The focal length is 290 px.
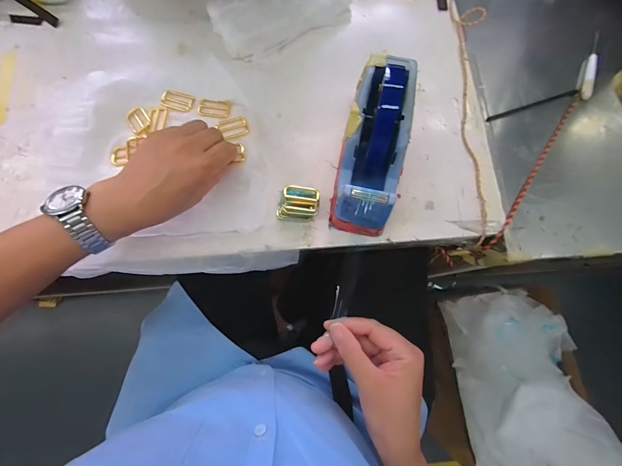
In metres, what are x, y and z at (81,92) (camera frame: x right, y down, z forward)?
(-0.328, -0.202, 0.414)

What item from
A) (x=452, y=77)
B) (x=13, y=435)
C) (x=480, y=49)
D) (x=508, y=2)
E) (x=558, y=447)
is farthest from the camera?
(x=13, y=435)

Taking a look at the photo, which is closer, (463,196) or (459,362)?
(463,196)

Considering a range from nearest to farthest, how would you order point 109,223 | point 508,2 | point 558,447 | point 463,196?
point 109,223
point 463,196
point 558,447
point 508,2

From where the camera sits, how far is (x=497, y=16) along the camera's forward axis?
0.75 m

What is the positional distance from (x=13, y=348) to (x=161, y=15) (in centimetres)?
122.0

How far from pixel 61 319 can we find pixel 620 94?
64.93 inches

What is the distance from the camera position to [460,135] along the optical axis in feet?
1.35

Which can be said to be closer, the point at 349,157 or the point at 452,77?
the point at 349,157

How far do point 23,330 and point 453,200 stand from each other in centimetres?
142.2

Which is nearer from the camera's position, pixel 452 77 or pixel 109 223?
pixel 109 223

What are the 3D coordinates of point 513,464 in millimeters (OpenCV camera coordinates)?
(447, 512, 640)

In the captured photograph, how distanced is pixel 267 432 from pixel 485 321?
0.66 m

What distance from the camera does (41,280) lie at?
29.7 centimetres

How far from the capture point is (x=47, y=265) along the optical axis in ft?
0.96

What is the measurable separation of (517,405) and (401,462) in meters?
0.53

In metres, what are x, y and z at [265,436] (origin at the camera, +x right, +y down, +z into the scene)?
(-0.040, 0.182, 0.258)

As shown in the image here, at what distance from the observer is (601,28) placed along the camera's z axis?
0.57 m

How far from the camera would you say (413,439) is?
0.917 feet

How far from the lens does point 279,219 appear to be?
1.283 feet

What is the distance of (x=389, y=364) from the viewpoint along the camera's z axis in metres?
0.29

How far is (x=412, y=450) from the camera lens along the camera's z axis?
277 millimetres

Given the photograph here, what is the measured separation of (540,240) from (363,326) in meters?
0.27
